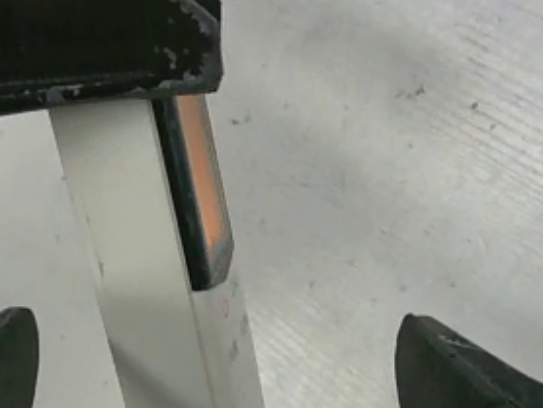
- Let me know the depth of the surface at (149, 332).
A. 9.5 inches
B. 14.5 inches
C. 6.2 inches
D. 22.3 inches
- C.
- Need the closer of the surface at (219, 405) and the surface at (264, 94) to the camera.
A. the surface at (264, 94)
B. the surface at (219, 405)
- B.
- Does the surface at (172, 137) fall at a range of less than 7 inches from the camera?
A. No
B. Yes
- B.
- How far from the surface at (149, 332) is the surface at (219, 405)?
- 0.8 inches
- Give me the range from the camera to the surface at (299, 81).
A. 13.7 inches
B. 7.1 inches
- A.
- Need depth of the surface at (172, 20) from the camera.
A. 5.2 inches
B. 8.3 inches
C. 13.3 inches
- A.
